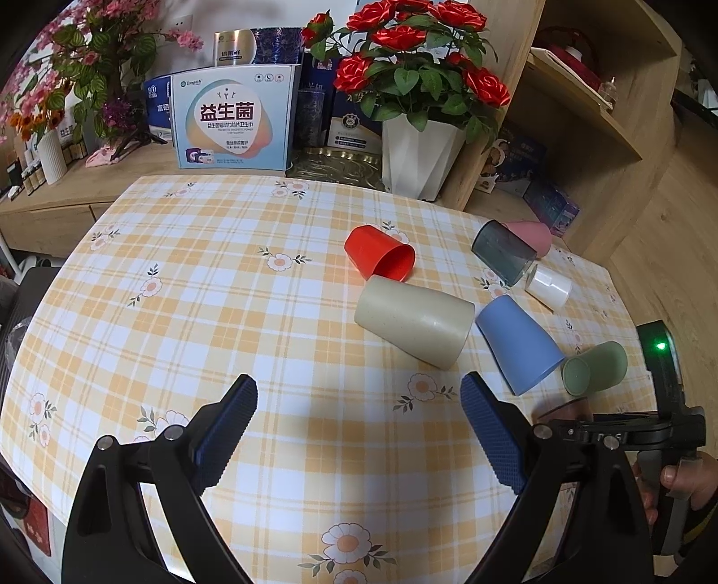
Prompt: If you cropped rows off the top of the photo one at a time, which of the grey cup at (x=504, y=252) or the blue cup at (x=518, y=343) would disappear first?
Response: The grey cup.

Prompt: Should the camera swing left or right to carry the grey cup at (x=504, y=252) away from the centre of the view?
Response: Left.

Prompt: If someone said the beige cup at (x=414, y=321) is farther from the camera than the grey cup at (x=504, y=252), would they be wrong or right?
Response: Wrong.

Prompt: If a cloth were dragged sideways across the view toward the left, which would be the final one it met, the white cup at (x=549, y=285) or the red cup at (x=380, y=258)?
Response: The red cup.

